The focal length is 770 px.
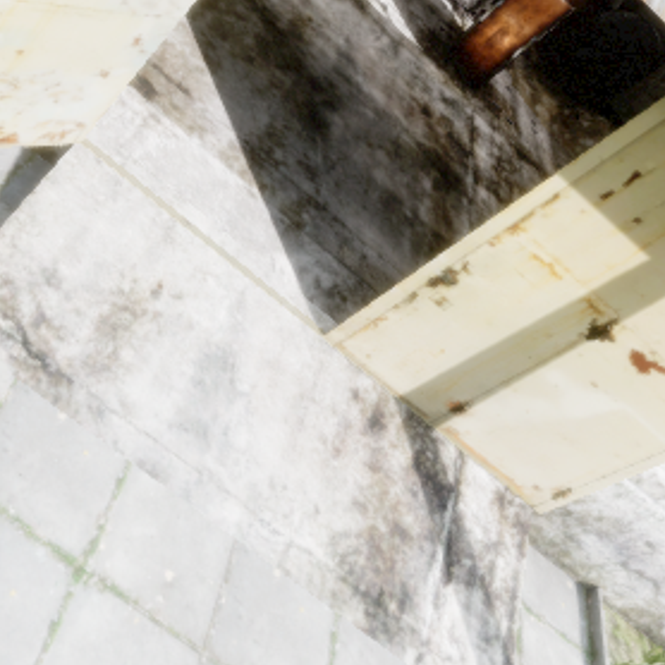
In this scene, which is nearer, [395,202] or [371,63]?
[395,202]

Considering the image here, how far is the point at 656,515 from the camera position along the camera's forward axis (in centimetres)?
799

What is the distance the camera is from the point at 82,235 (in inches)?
233

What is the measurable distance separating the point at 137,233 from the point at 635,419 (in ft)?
14.8

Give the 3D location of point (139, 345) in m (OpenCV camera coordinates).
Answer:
(-1.52, 0.06, 5.98)

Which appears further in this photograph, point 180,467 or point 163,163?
point 163,163

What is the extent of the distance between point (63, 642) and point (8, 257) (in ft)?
8.30

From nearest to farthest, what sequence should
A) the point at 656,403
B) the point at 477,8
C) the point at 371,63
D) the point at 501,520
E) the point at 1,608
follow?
the point at 1,608 → the point at 656,403 → the point at 501,520 → the point at 371,63 → the point at 477,8

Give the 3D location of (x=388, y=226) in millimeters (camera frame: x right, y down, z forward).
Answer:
(624, -1309, 9039)

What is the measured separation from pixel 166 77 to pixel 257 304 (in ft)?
8.60

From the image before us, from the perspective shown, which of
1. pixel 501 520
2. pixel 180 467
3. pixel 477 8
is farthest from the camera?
pixel 477 8

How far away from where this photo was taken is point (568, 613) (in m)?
8.54

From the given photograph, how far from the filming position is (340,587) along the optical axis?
21.5 ft

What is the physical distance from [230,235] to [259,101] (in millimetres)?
2283

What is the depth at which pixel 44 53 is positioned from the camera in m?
4.70

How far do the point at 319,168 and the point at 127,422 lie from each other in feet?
13.2

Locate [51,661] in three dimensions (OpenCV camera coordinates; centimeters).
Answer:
(-165, 181, 476)

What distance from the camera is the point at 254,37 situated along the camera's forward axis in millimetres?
9093

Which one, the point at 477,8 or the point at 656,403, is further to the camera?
the point at 477,8

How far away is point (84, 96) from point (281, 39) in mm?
4750

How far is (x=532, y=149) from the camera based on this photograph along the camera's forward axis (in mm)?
13997

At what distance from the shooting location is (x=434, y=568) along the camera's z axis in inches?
284

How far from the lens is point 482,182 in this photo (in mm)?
11603
